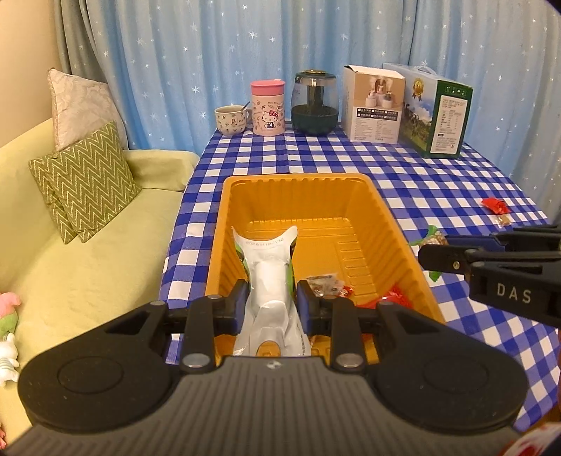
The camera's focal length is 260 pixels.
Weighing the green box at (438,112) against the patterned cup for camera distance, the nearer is the green box.
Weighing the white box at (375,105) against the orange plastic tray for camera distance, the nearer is the orange plastic tray.
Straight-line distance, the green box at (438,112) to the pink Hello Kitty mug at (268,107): 413 millimetres.
